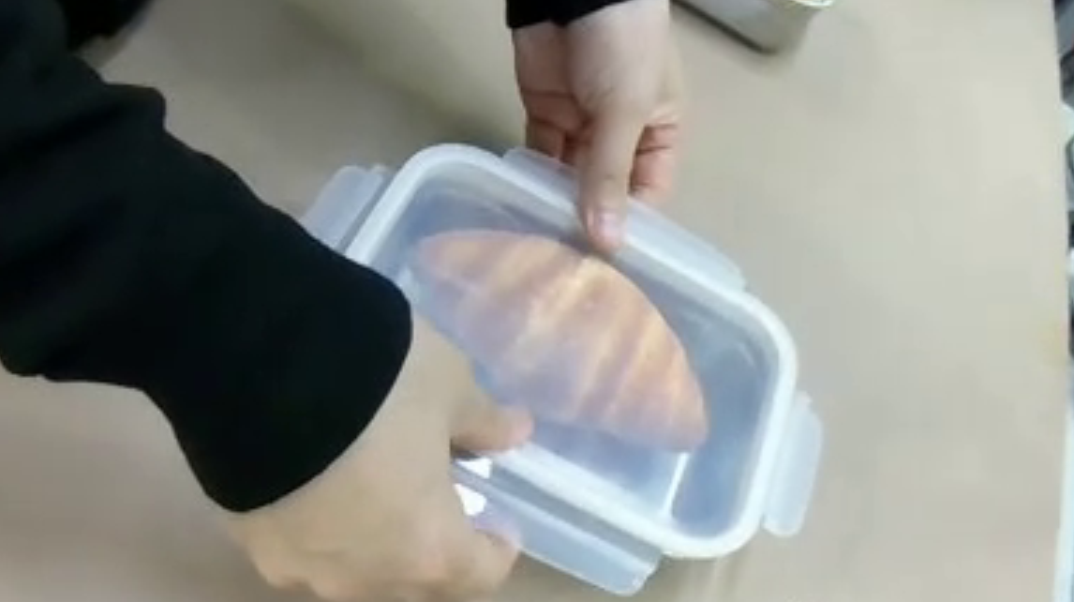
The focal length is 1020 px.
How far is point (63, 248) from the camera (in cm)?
24.9
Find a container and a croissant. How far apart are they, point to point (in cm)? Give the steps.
Container: pixel (600, 504), depth ≈ 37.7 cm
Croissant: pixel (563, 333), depth ≈ 42.0 cm
Gap in the image plane ≈ 6.6 cm
Depth gap = 42.0 - 37.7 = 4.3 cm
Distance = √(gap in the image plane² + depth gap²) = √(6.6² + 4.3²) = 7.9 cm
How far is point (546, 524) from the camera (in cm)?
38.5
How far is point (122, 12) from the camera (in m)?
0.485
